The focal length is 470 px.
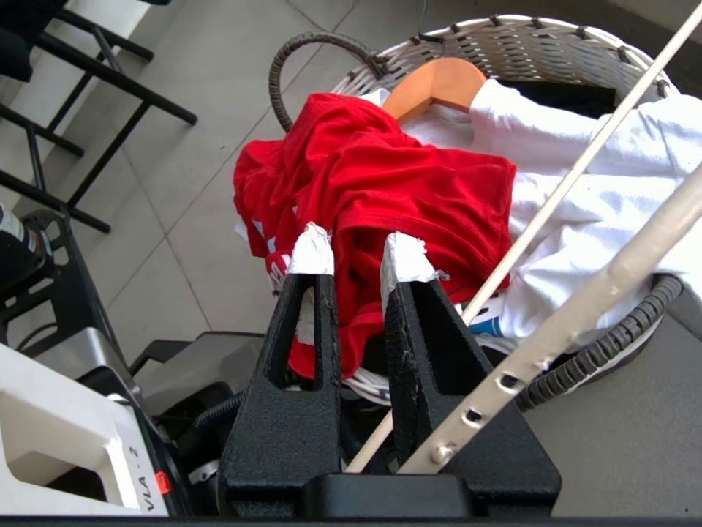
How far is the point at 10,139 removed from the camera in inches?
53.05

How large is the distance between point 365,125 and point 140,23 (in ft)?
4.160

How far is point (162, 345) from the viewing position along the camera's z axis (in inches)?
28.67

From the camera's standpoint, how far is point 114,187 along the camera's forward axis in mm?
1325

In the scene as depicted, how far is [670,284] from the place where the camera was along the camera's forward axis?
0.879ft

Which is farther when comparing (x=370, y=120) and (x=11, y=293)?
(x=11, y=293)

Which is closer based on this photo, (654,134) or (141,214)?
(654,134)

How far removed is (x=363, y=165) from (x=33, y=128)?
1.342m

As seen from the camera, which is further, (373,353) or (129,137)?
(129,137)

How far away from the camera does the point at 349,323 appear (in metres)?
0.374

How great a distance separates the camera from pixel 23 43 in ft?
1.739

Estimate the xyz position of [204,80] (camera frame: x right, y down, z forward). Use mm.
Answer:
(-382, -476, 1208)

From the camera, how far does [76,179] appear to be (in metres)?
1.435

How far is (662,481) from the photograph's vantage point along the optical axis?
55.5cm

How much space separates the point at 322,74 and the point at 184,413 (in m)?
0.718

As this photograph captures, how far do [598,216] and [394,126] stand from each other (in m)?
0.195

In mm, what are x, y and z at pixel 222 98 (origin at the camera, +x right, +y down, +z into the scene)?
(-317, -405, 1148)

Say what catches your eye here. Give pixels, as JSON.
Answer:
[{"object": "hanger", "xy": [438, 84]}]
